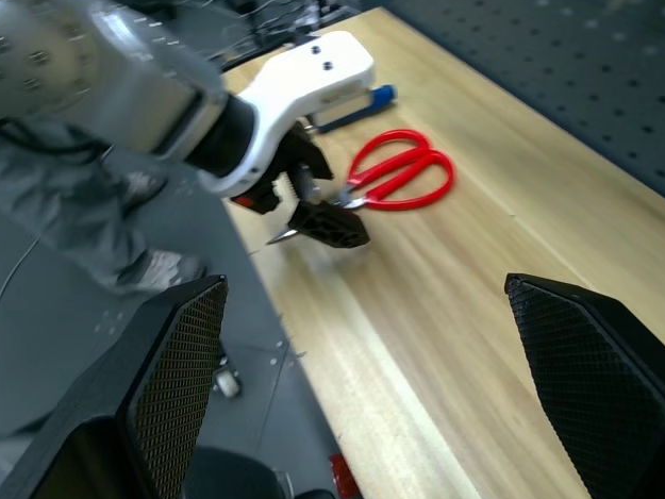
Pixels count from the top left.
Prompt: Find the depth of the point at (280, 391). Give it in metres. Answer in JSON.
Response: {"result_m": 0.987}

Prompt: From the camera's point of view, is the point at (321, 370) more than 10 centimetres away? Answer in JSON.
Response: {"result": true}

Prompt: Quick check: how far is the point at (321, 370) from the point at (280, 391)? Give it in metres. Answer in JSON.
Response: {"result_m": 0.764}

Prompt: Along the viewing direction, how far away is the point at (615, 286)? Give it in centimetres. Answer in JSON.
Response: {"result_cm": 27.4}

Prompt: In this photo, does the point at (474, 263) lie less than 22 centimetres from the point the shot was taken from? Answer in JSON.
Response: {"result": false}

